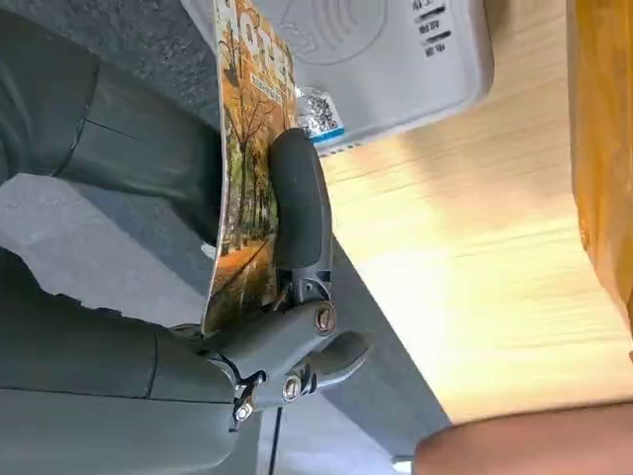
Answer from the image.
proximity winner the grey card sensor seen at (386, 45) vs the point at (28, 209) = the grey card sensor seen at (386, 45)
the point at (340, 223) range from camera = 254 millimeters
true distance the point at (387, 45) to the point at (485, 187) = 111 millimeters
